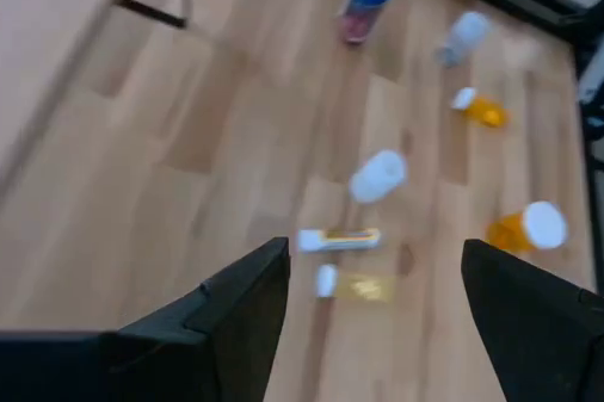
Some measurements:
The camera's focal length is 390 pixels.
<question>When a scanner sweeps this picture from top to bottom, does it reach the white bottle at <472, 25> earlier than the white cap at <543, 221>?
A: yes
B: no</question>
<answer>A</answer>
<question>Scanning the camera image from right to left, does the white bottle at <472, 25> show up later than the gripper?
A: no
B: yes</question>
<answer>A</answer>
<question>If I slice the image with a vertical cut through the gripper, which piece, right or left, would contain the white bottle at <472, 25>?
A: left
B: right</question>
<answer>B</answer>
